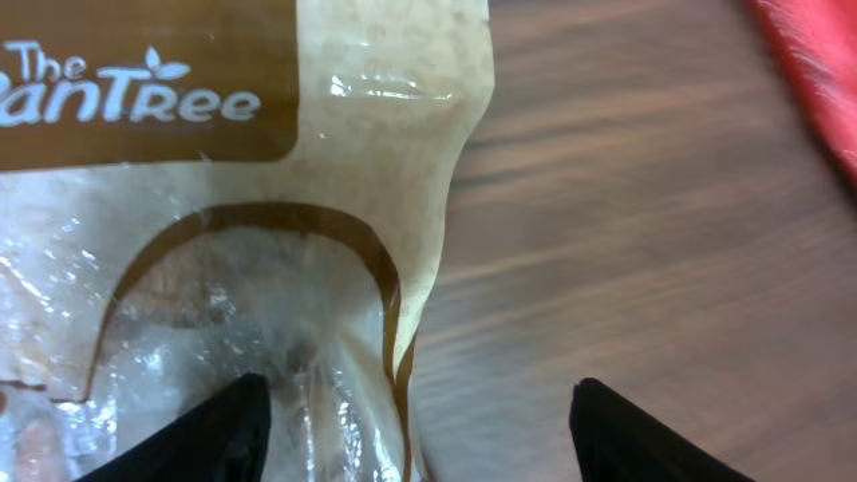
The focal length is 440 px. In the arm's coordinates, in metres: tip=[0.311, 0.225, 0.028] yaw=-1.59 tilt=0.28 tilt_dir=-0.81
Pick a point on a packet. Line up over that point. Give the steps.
Packet: at (233, 133)
Going straight down, the gripper lands at: (404, 338)
Gap right in the image ≈ -0.041 m
Gap up in the image ≈ 0.056 m
Image right, in the arm's axes = (cos(yaw), sin(yaw)) = (cos(-1.59), sin(-1.59)) = (-0.019, -1.000)
Image up, in the arm's axes = (-sin(yaw), cos(yaw)) = (1.000, -0.019)
Move = gap right × image right + gap up × image up = -0.041 × (-0.019, -1.000) + 0.056 × (1.000, -0.019) = (0.057, 0.040) m
Target = tip + move = (0.311, 0.225) + (0.057, 0.040) = (0.368, 0.265) m
Length of the move = √(0.057² + 0.040²) = 0.070 m
Already lined up (within 0.02 m)? 0.070 ≥ 0.02, so no
